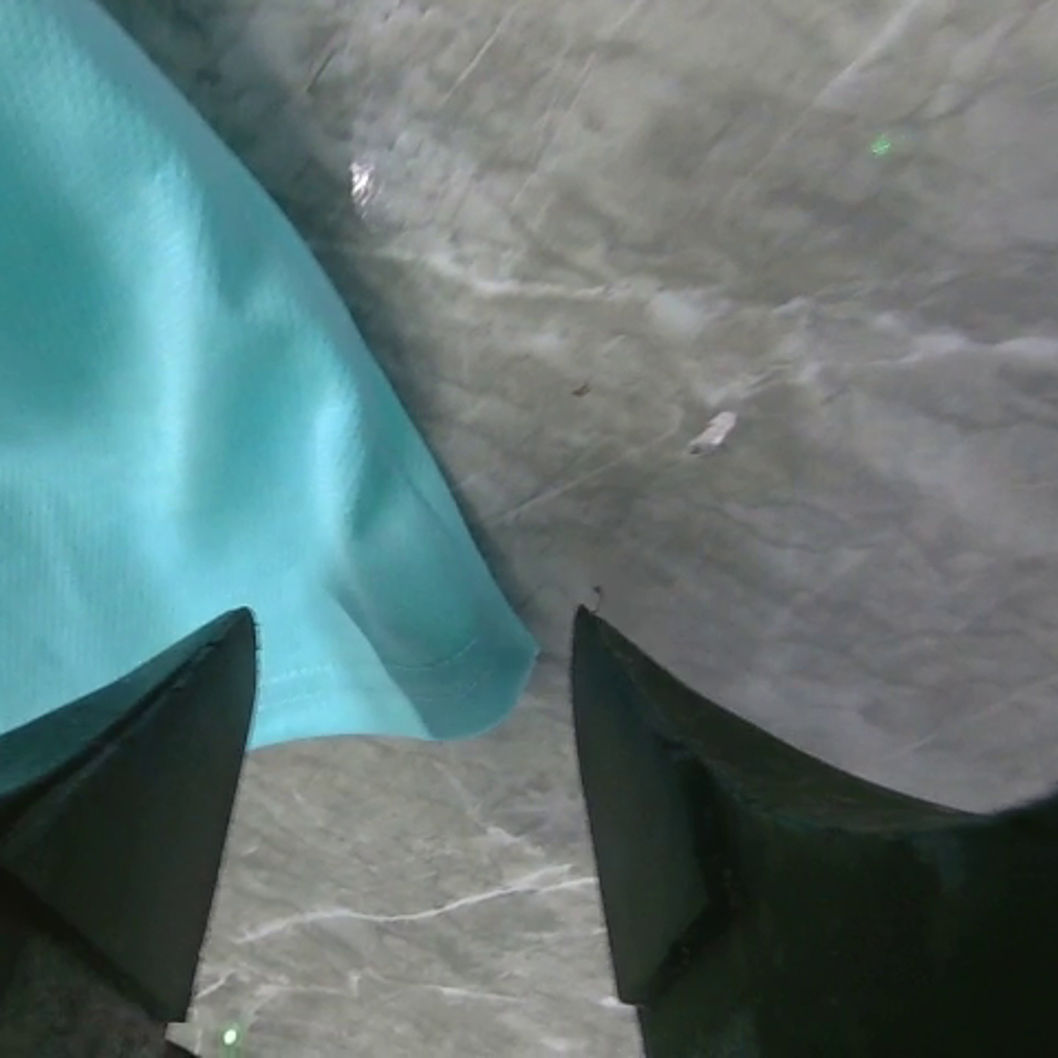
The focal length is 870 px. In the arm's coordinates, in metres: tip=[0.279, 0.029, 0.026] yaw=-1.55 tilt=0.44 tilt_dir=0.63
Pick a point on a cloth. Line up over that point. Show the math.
Cloth: at (58, 408)
Going straight down, the gripper lands at: (416, 618)
Gap right in the picture ≈ -0.060 m
Gap up in the picture ≈ 0.035 m
Picture right, in the arm's axes = (cos(yaw), sin(yaw)) = (cos(-1.55), sin(-1.55)) = (0.021, -1.000)
Picture up, in the arm's axes = (-sin(yaw), cos(yaw)) = (1.000, 0.021)
Move = gap right × picture right + gap up × picture up = -0.060 × (0.021, -1.000) + 0.035 × (1.000, 0.021) = (0.034, 0.061) m
New position = tip + move = (0.279, 0.029) + (0.034, 0.061) = (0.313, 0.090) m
Length of the move = √(0.034² + 0.061²) = 0.070 m
Lined up to begin with (within 0.02 m)? 0.070 ≥ 0.02, so no
